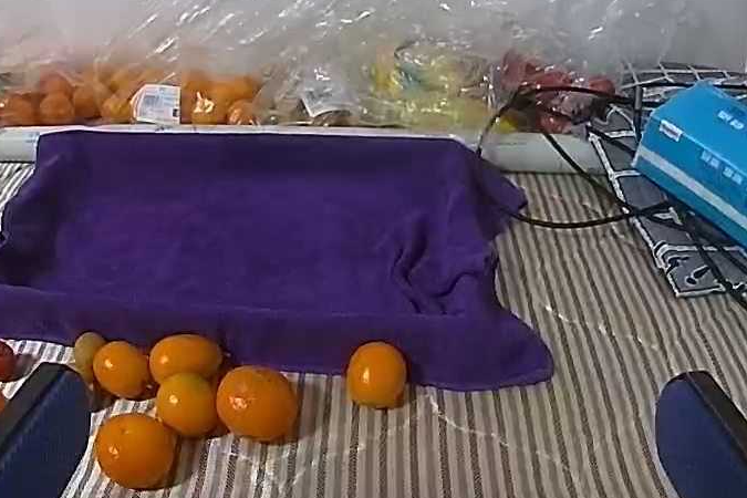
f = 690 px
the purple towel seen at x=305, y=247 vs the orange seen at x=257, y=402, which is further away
The purple towel.
